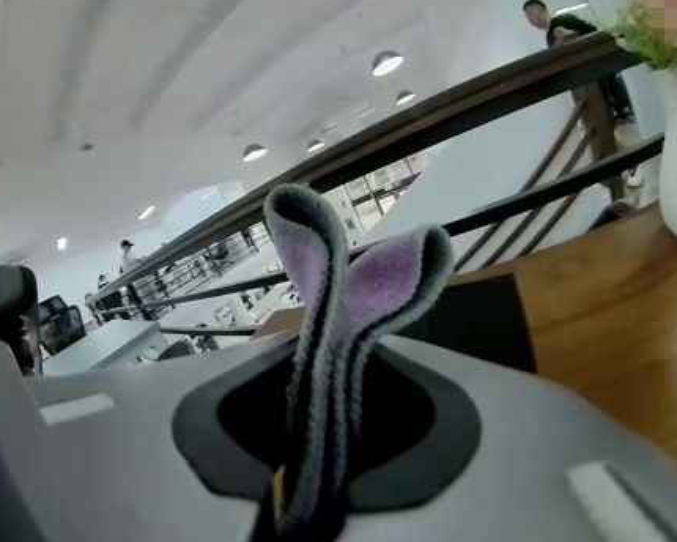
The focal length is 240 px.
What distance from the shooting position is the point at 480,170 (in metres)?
1.60

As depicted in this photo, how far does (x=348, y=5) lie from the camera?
8.280ft

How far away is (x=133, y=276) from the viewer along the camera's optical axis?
1.25 metres

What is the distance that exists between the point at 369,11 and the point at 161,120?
16.204 feet

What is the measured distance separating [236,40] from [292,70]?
142.8cm

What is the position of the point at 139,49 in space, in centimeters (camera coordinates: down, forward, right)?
(-317.9, 196.9, -312.1)

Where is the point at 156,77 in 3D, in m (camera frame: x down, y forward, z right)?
(-3.262, 2.723, -3.322)

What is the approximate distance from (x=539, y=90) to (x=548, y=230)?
160.2 cm

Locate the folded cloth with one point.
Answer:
(340, 292)

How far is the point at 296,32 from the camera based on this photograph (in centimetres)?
289.8

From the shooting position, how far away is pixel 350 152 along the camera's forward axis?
0.46 meters

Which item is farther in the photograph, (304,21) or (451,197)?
(304,21)

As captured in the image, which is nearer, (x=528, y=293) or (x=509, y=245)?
(x=528, y=293)

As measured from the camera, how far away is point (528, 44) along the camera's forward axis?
4.797 feet

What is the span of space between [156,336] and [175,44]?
14.335 ft

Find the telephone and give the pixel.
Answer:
[476, 323]

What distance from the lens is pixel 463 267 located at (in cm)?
174.5

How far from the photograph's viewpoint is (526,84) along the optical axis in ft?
0.93

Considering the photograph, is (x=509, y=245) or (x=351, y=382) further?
(x=509, y=245)
